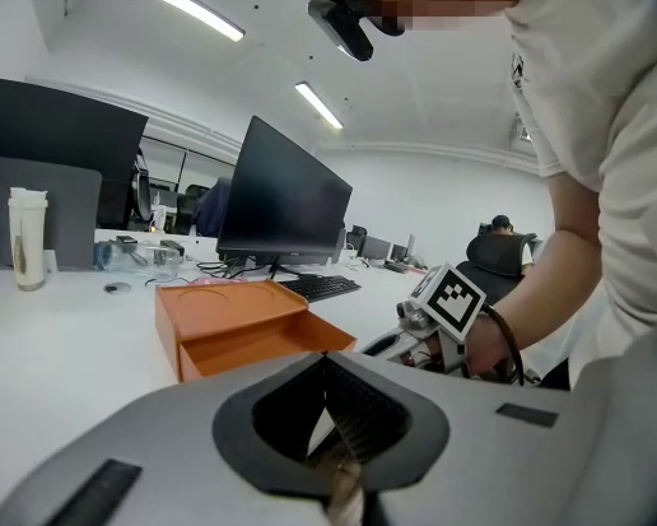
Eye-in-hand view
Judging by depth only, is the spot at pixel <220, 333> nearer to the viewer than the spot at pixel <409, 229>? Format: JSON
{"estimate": true}

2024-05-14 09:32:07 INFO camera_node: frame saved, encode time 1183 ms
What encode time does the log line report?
1183 ms

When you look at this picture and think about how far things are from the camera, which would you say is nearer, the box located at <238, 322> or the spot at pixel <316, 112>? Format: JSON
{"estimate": "box located at <238, 322>"}

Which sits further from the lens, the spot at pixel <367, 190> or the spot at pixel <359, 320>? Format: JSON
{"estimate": "spot at pixel <367, 190>"}

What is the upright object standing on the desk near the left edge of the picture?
It is a white tumbler or bottle with a lid.

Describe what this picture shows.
A person in a white shirt stands at a white office desk with an open orange box, a monitor and a keyboard, seen from a camera mounted on a gripper.

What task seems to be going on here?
Handling an open box with grippers

